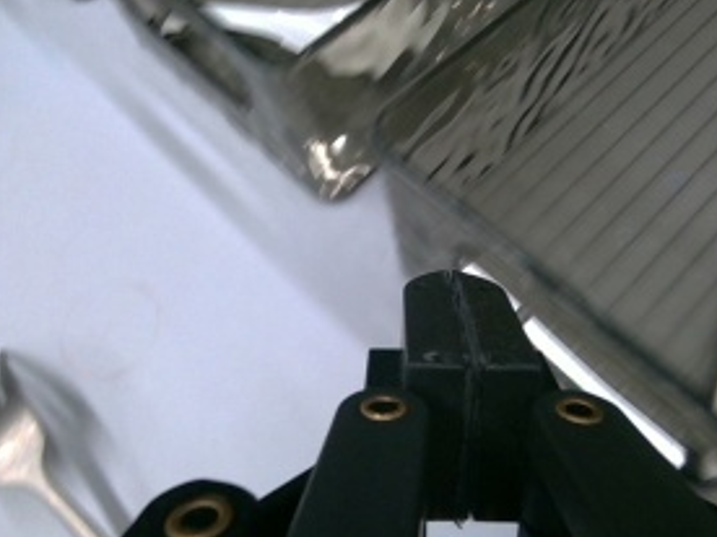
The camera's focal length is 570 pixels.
Along the camera's viewing axis, the surface at (632, 245) is 0.200 m out.
In the depth comparison of the surface at (253, 341) and the surface at (544, 377), the closer one is the surface at (544, 377).
The z-distance from the camera to the surface at (710, 476) is 0.165 m.
Measured point to point, the surface at (710, 476) and the surface at (632, 245) are 0.081 m apart.
From the lens, the surface at (27, 198) is about 0.255 m away.
The depth of the surface at (484, 286) is 0.106 m.
